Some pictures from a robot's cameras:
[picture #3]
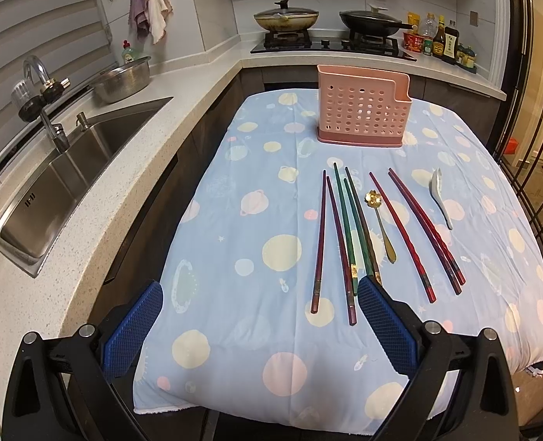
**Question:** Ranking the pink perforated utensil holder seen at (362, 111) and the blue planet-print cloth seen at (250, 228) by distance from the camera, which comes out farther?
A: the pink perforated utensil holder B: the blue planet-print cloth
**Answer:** A

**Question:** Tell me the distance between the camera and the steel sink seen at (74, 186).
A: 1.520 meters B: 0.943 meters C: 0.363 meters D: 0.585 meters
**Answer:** D

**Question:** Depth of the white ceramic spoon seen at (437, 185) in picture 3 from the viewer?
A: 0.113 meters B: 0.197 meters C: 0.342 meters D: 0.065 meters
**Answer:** C

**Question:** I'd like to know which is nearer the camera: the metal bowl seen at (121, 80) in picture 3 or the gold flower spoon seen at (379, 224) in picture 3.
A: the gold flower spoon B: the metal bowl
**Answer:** A

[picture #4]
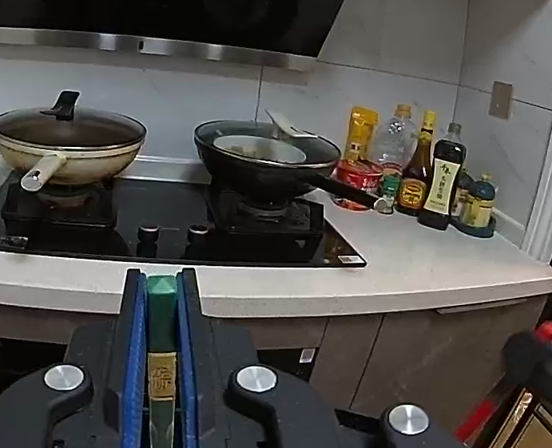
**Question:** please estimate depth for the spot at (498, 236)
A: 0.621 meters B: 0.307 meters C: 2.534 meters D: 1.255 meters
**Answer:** D

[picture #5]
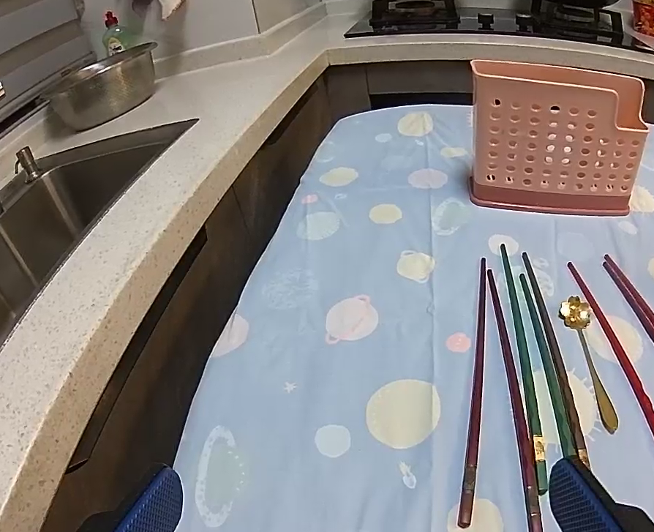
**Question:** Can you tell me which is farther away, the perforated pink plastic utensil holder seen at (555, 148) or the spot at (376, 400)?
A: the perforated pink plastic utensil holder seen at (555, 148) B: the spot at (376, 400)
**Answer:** A

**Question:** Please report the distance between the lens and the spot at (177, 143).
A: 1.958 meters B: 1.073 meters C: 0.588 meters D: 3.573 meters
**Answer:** C

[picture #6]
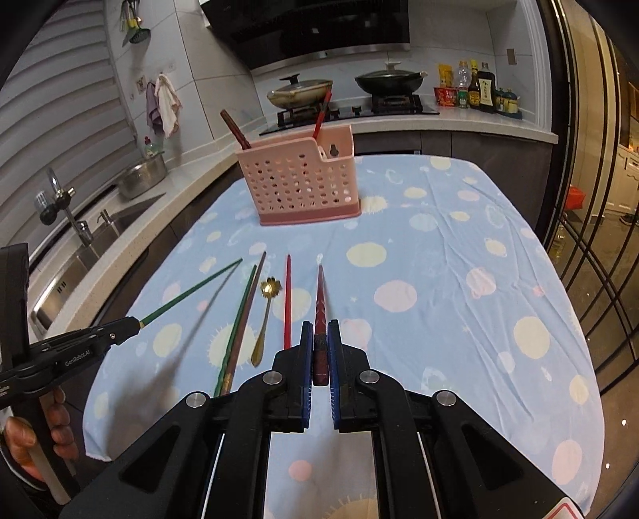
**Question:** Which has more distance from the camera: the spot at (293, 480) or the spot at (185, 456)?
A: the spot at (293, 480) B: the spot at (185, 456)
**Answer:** A

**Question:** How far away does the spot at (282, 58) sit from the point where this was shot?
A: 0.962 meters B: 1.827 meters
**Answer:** A

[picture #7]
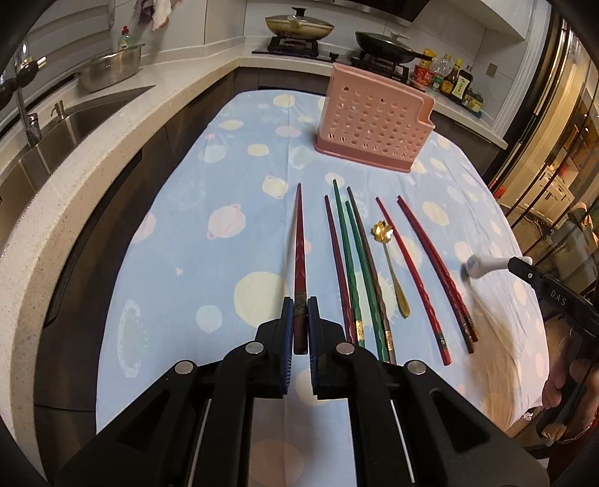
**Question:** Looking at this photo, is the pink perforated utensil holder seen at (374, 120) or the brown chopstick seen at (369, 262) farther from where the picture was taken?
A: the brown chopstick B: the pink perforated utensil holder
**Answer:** B

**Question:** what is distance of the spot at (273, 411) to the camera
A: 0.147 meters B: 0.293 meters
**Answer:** A

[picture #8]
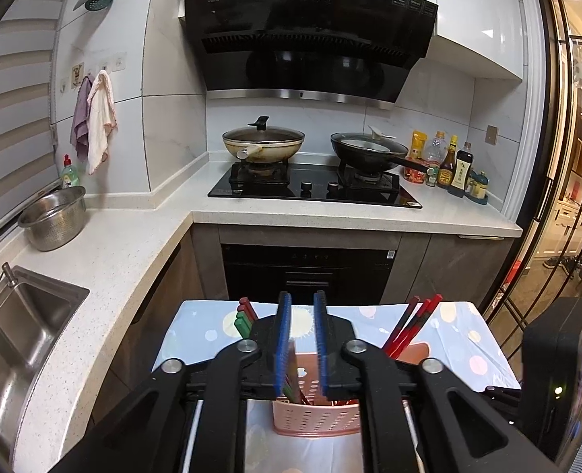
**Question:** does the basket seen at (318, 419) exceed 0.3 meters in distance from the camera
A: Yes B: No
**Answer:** B

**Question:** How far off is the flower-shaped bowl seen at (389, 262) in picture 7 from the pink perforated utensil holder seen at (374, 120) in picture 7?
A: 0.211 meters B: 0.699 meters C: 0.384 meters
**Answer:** A

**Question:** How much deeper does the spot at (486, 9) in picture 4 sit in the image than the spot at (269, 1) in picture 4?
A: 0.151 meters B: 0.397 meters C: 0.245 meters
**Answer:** C

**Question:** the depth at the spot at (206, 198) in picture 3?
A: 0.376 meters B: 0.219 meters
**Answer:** A

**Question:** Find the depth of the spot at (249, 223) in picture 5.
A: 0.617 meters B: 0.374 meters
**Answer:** A

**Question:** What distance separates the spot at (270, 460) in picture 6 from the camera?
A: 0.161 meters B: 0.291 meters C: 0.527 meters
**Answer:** A

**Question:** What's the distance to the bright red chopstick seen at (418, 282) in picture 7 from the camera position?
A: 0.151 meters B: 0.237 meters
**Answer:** B

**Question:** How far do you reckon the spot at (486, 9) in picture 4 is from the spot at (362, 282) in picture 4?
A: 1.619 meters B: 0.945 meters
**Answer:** B

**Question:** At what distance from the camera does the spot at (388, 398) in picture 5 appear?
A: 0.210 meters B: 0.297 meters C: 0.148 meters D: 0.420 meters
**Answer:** B

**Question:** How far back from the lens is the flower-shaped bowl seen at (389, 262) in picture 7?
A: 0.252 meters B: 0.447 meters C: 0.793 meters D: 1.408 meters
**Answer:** A

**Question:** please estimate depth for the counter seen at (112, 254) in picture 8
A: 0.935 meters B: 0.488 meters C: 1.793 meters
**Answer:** B

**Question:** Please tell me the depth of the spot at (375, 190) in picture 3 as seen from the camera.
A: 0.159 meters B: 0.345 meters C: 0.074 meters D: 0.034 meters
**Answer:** B

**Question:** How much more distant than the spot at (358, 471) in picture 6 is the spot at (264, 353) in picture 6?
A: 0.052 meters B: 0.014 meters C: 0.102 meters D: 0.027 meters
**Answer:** C

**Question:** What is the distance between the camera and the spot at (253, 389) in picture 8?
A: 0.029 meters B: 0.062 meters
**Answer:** B

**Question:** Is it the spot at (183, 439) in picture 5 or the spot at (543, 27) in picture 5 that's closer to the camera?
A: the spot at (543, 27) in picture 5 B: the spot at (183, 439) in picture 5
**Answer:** B

